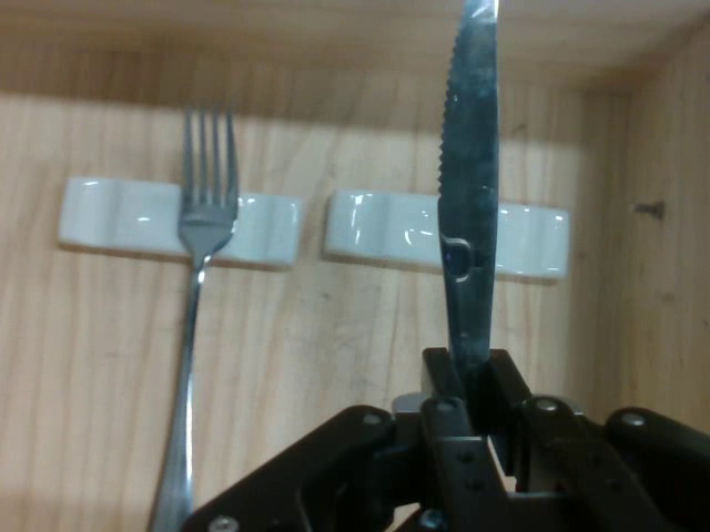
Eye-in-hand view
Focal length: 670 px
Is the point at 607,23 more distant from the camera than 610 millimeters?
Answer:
nope
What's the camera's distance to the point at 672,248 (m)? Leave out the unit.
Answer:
0.273
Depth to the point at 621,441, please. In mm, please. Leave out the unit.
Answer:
130
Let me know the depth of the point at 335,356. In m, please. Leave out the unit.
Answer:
0.320
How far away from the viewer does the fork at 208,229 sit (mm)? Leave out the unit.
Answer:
317
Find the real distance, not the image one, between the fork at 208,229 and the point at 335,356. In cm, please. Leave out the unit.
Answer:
8.5
